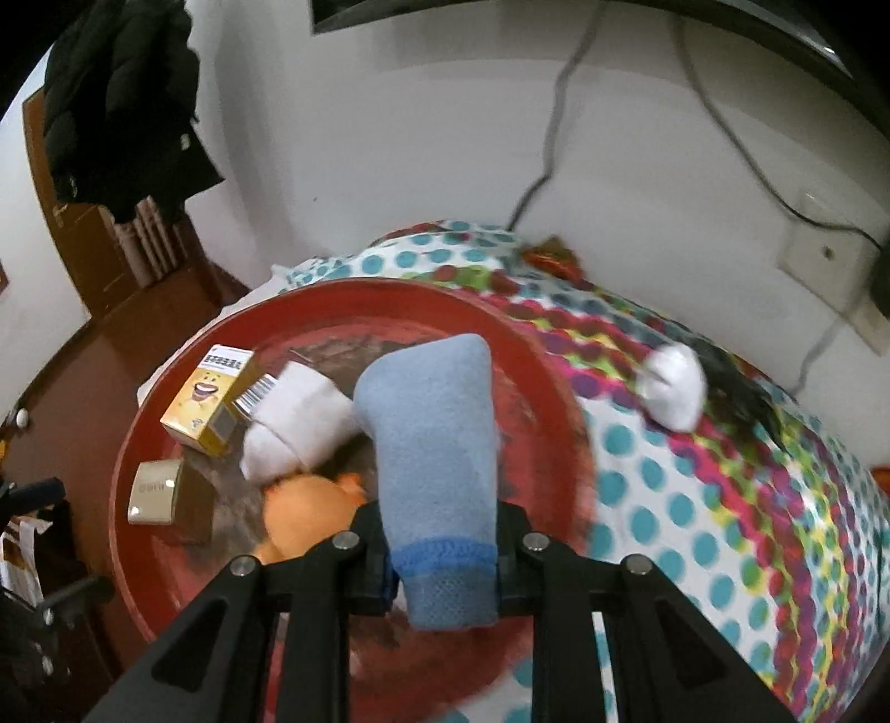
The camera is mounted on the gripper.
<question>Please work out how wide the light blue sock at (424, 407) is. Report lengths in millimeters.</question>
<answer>30 mm</answer>
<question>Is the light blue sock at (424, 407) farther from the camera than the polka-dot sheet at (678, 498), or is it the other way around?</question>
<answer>The polka-dot sheet</answer>
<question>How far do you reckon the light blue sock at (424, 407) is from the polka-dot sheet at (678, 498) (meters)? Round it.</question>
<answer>0.20 m</answer>
